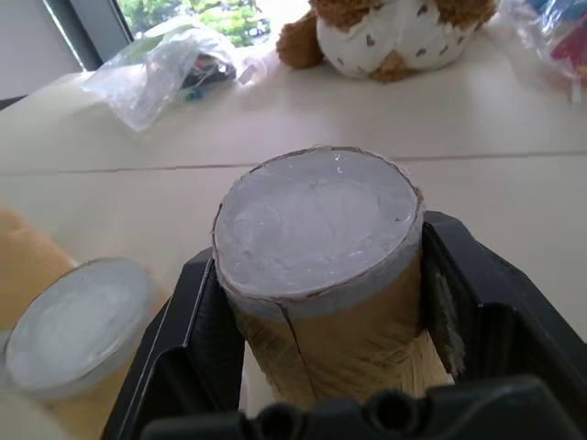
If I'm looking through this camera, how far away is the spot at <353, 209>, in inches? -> The depth is 3.0 in.
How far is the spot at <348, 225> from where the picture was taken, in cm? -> About 7.4 cm from the camera.
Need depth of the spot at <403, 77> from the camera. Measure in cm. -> Somewhere near 39.7 cm.
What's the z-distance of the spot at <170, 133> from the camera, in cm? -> I'd say 41.0 cm.
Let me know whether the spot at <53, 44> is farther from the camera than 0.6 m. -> Yep
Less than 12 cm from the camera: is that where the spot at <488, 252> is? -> Yep
